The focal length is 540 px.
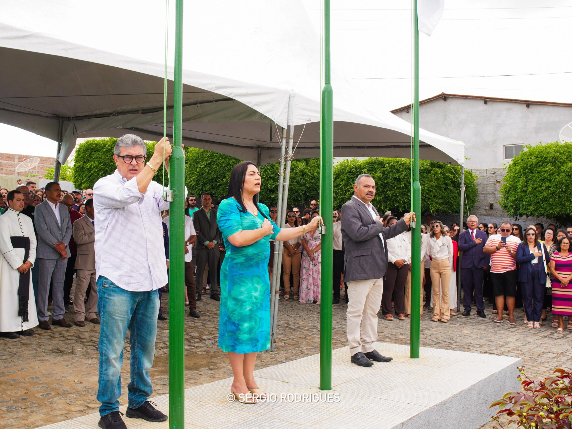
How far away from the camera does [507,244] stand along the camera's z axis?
9.70 metres

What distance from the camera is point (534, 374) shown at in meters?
6.11

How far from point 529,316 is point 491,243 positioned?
4.64 ft

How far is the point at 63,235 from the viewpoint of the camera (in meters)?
7.24

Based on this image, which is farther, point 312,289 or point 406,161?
point 406,161

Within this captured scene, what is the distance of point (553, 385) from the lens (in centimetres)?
403

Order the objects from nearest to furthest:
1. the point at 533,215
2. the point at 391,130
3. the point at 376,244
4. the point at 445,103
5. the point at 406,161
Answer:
the point at 376,244
the point at 391,130
the point at 533,215
the point at 406,161
the point at 445,103

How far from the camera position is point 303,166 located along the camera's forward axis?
1901cm

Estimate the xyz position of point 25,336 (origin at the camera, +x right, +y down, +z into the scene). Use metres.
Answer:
(-3.18, 1.49, 6.46)

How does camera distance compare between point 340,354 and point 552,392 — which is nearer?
point 552,392

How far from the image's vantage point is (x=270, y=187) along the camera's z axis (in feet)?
62.6

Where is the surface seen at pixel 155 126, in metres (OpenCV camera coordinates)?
(-2.43, -1.63, 9.92)

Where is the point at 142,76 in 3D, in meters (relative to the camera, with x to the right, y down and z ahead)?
(-1.93, -1.85, 7.12)

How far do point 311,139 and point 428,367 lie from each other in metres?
6.34

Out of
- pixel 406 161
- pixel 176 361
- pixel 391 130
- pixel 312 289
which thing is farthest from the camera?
pixel 406 161

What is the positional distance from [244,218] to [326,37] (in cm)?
157

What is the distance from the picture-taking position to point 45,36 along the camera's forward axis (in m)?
4.39

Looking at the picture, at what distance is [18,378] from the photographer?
15.9ft

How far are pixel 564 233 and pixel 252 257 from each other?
24.3 ft

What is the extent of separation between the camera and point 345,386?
13.9 ft

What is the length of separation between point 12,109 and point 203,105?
326cm

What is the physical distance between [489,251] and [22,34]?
8288mm

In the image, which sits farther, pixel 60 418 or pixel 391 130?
pixel 391 130
